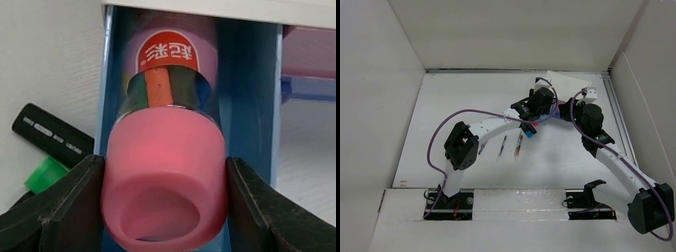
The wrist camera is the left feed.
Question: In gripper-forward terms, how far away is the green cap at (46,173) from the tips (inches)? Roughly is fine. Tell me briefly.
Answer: 3 inches.

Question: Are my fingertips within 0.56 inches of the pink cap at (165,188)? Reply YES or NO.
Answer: NO

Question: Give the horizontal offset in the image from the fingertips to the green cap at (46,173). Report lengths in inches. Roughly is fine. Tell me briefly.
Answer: It comes to 4 inches to the left.

